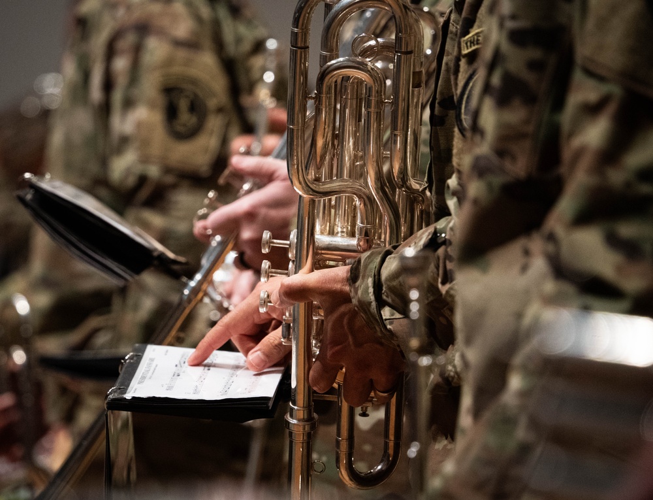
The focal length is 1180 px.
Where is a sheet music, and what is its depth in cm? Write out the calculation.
Position in the image: (199, 379)
Edges: (135, 374), (279, 380)
Span in the image = √((279 − 135)² + (380 − 374)²) = 144 px
Physical span ≈ 14.4 cm
Depth = focal length × physical span ÷ span in the image = 1180 × 14.4 ÷ 144 = 118.0 cm
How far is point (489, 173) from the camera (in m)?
0.876
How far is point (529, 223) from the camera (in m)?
0.873
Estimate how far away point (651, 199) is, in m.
0.831
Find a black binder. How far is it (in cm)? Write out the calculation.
Position in the image: (192, 405)
Edges: (111, 389), (287, 400)
Span in the image = √((287 − 111)² + (400 − 389)²) = 176 px
Physical span ≈ 16.5 cm
Depth = focal length × physical span ÷ span in the image = 1180 × 16.5 ÷ 176 = 110.6 cm
